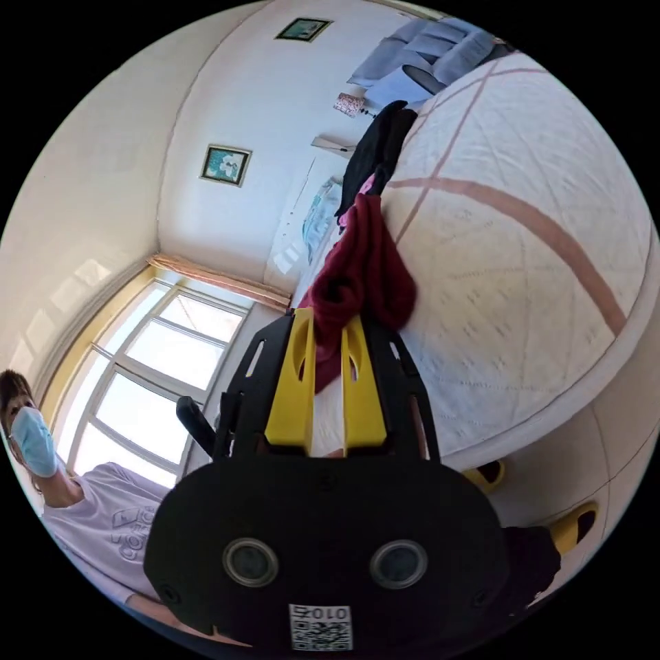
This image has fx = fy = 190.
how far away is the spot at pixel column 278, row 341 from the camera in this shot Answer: 9.4 cm
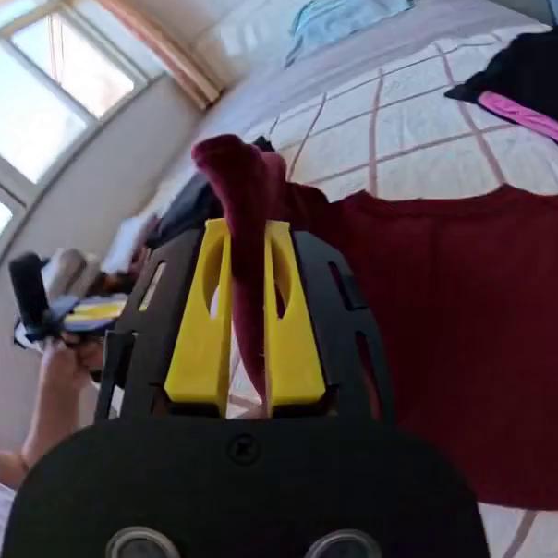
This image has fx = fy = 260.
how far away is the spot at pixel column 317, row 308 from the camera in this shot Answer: 8.2 cm
